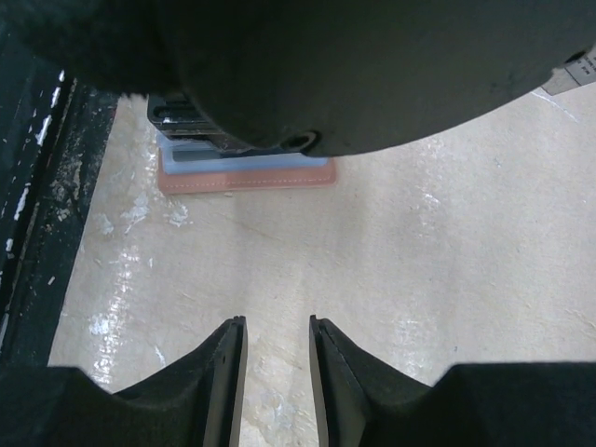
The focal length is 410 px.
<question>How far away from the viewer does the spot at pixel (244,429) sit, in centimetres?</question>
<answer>Around 21.9 centimetres.</answer>
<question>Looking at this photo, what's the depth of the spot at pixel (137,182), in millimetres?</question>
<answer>Roughly 237 millimetres.</answer>
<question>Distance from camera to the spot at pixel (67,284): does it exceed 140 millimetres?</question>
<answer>Yes</answer>
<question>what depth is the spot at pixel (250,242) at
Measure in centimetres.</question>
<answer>It's roughly 23.6 centimetres from the lens.</answer>
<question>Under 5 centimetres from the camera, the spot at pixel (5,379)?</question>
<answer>Yes</answer>
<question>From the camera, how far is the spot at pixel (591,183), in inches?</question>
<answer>The camera is 10.3 inches from the spot at pixel (591,183).</answer>
